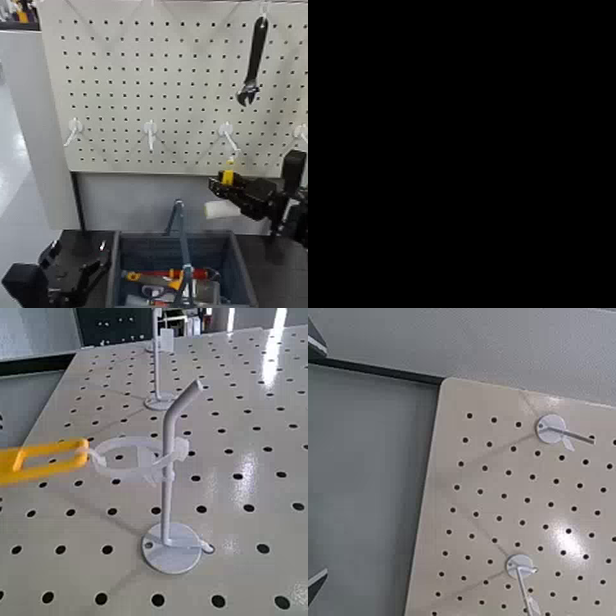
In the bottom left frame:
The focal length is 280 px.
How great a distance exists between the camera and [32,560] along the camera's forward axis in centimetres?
15.7

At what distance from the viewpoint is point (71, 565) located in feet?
0.505

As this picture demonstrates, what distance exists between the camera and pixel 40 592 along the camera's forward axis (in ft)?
0.465

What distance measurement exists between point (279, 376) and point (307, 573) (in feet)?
0.774

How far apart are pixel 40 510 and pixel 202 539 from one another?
0.361 ft

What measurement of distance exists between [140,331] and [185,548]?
4586mm

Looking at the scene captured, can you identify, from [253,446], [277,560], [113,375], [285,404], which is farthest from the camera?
[113,375]

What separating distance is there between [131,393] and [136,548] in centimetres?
20.5

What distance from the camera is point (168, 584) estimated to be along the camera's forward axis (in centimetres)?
14.5

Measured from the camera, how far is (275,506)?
0.183 meters

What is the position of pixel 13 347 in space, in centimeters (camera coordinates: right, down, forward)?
(-121.2, -99.8, 225.6)

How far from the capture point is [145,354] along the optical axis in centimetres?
41.3

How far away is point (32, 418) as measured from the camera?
34.6 cm

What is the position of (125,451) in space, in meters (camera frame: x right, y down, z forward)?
(-0.025, -0.009, 0.234)

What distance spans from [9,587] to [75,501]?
6.8cm

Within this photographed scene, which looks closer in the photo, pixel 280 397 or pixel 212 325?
pixel 280 397

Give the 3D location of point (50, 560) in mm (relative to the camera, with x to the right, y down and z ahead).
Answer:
(-61, 58, 157)

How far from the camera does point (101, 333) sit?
4.184 metres

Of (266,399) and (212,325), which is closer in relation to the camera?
(266,399)

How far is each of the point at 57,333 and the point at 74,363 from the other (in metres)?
3.527

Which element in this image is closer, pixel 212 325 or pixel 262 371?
pixel 262 371

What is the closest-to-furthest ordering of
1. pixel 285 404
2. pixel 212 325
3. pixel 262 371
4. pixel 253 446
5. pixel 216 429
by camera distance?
pixel 253 446, pixel 216 429, pixel 285 404, pixel 262 371, pixel 212 325

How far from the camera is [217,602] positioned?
13.9 cm
